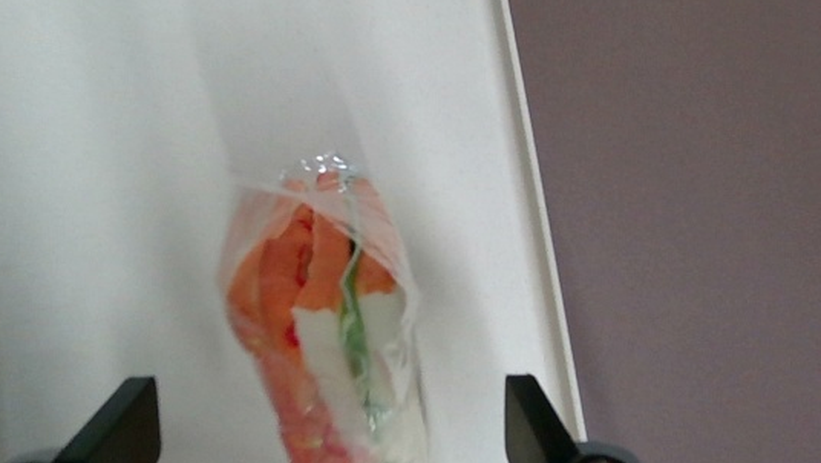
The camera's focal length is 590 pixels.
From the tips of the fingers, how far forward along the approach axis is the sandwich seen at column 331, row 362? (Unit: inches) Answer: Roughly 1.5 inches
